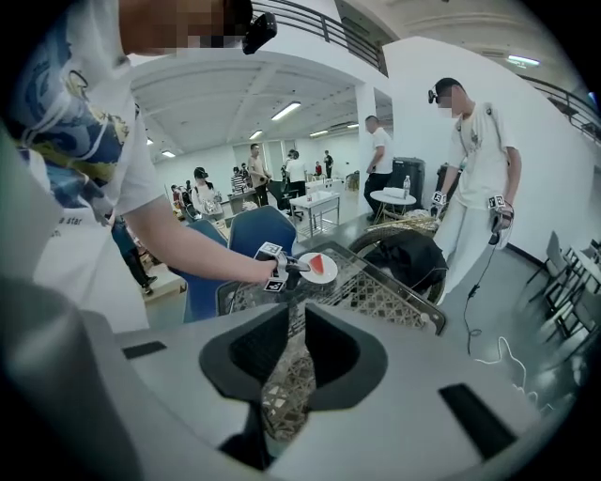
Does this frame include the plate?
yes

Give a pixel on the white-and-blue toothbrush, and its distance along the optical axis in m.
can't see any white-and-blue toothbrush

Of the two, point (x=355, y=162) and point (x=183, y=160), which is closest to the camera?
point (x=183, y=160)

